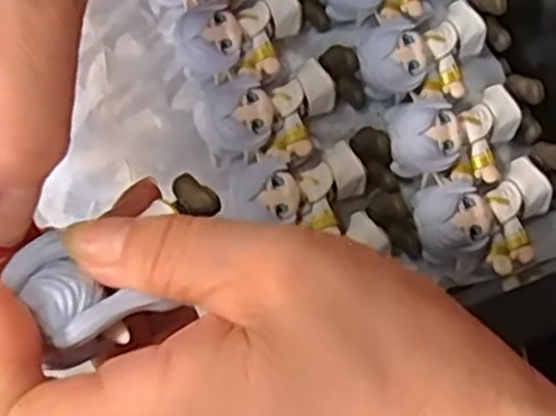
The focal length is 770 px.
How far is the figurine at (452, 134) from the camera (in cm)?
28.9
